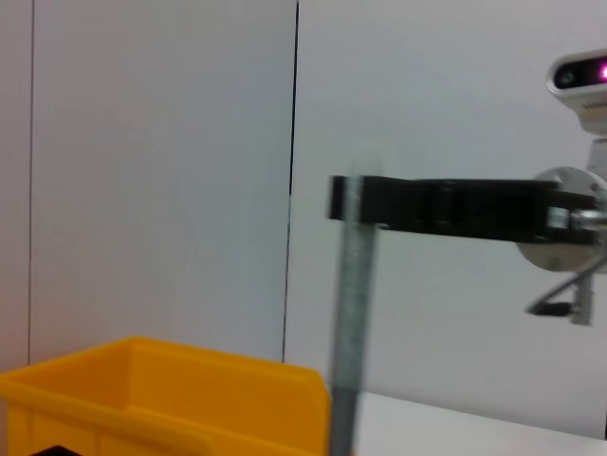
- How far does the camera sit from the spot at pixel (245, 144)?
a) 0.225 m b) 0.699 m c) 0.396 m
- b
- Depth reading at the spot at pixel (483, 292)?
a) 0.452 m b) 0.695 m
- b
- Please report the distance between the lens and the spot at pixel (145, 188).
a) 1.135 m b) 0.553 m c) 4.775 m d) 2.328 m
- b
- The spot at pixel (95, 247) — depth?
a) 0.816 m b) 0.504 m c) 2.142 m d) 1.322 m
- b
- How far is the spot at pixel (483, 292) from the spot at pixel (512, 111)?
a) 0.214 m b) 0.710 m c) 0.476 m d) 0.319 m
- a
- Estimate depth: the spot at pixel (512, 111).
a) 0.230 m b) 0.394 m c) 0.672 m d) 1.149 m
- c
